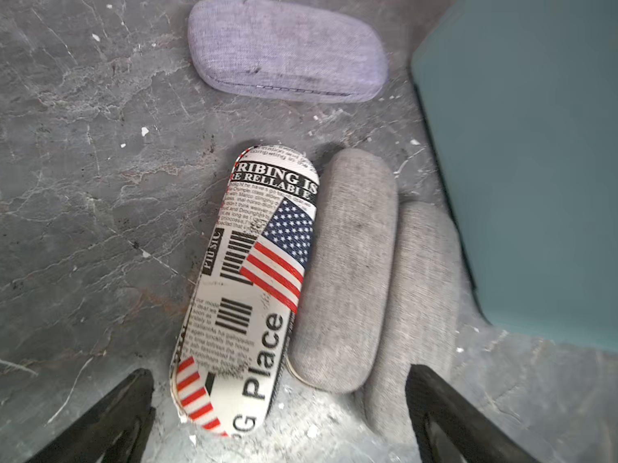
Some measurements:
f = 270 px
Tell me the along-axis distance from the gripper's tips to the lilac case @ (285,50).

6.4 in.

